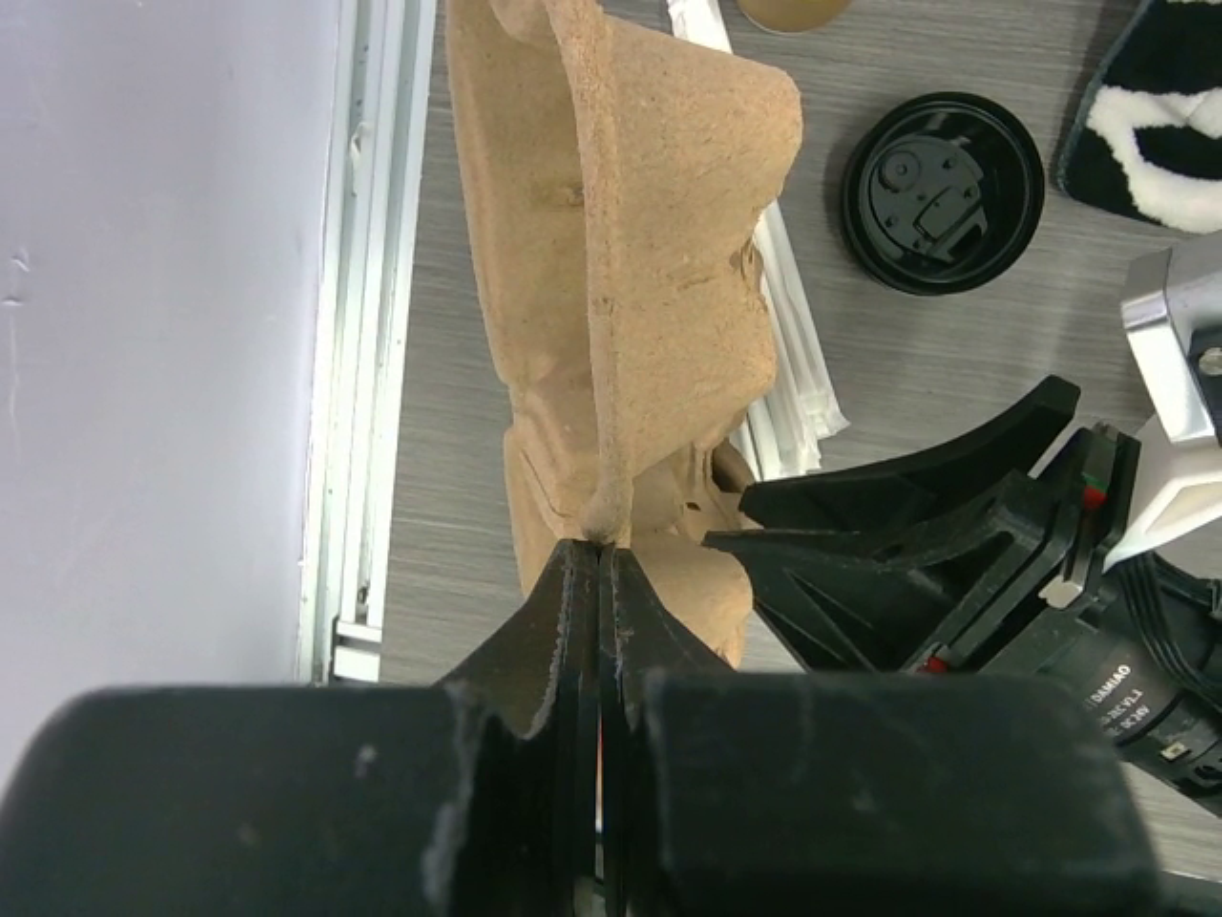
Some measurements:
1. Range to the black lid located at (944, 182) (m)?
0.357 metres.
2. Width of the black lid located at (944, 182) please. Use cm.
9.0 centimetres.
